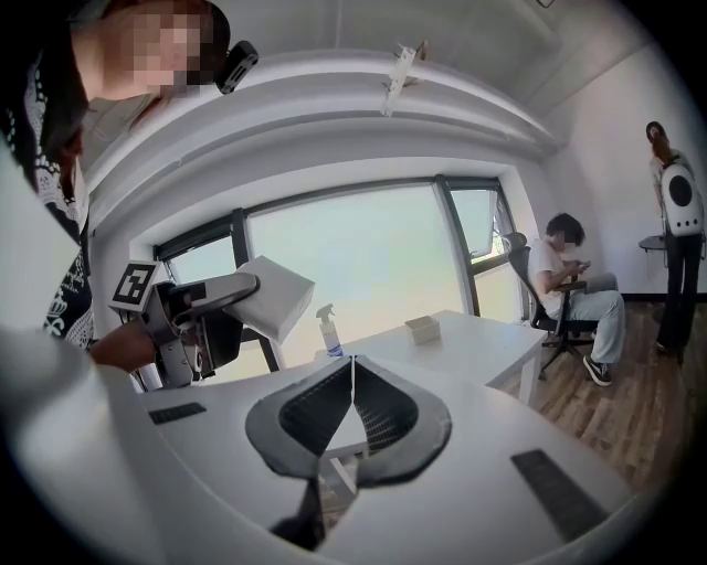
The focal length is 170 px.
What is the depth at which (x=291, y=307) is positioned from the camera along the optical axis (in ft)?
0.641

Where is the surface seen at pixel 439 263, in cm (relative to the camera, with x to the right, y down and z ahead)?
(69.1, -13.2, 129.8)

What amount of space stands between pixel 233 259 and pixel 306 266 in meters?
0.546

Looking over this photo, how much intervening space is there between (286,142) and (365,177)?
577 millimetres

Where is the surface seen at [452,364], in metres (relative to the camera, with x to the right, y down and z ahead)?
(0.286, 0.254, 0.423)

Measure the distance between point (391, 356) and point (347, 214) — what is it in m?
1.018

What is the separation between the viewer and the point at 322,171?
0.905 meters

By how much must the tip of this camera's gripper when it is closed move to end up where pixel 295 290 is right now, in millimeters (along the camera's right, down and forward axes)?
(-72, -38, 104)

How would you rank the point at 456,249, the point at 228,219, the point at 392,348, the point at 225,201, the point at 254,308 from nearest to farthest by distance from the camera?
1. the point at 254,308
2. the point at 392,348
3. the point at 225,201
4. the point at 228,219
5. the point at 456,249

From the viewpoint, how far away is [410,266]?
4.134 feet

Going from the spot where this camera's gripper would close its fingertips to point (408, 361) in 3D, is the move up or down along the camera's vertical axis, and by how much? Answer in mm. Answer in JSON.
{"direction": "down", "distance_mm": 226}

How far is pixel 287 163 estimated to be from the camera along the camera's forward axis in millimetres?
815

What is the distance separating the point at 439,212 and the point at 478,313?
3.108ft

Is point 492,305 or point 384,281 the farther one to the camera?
point 492,305

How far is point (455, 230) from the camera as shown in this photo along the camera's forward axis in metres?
1.228

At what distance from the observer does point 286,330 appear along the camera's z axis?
0.657 feet

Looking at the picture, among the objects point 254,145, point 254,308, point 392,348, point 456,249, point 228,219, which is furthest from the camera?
point 456,249

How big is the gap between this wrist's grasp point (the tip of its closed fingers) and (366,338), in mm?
764

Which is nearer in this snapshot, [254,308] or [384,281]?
[254,308]

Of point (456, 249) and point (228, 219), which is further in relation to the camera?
point (456, 249)

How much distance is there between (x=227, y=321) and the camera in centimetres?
19.9

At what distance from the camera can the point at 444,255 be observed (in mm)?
1308

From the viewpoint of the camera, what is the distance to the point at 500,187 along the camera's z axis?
1.332 meters

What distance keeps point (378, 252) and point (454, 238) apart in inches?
26.52

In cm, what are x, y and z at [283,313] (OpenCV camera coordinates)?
(-8.5, 4.1, 18.6)

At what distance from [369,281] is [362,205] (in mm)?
590

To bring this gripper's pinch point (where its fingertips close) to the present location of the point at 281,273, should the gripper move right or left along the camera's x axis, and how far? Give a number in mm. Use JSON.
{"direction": "left", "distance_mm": 95}
